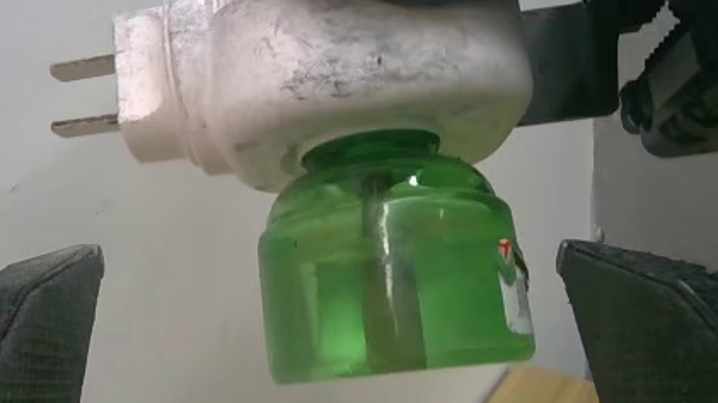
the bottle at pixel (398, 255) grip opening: 4.0 cm
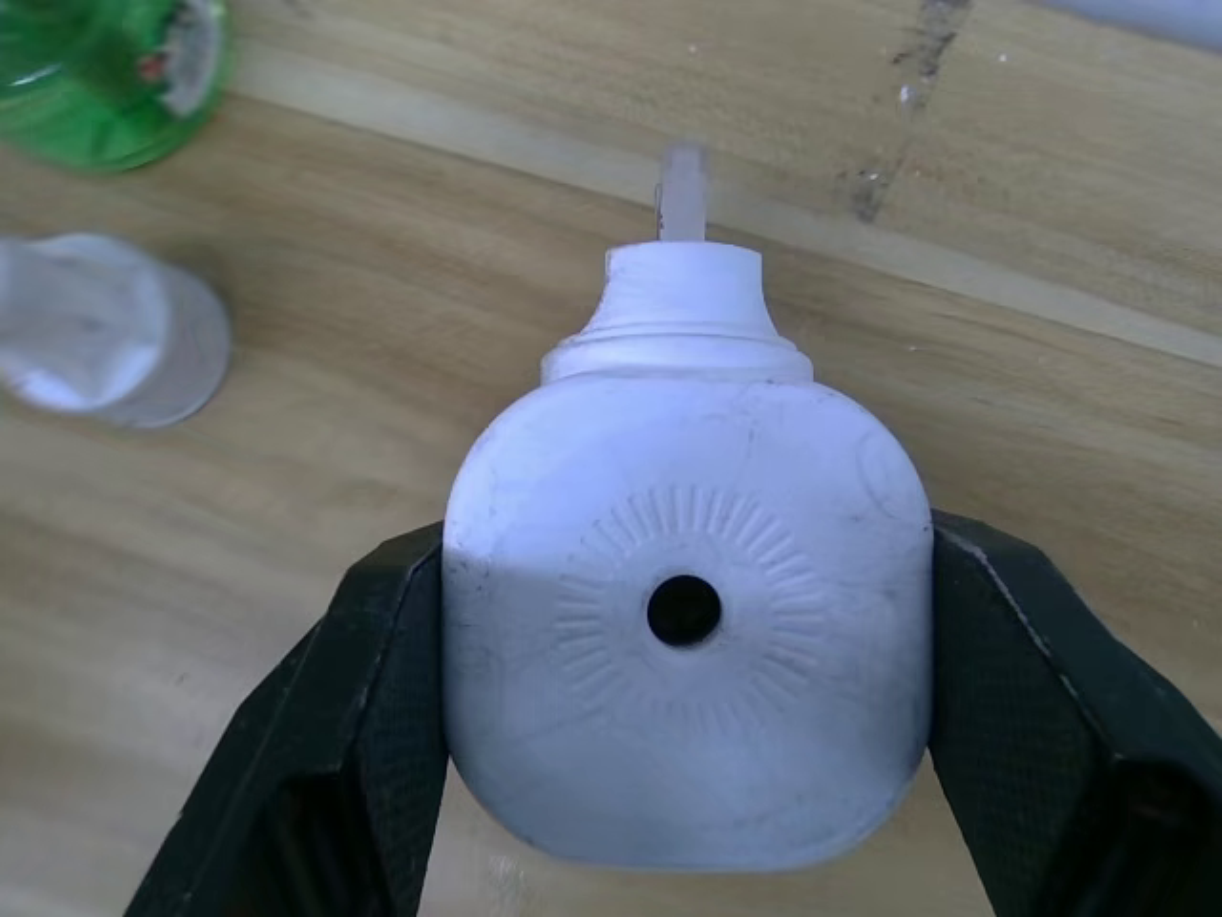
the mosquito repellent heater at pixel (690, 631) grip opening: 5.5 cm
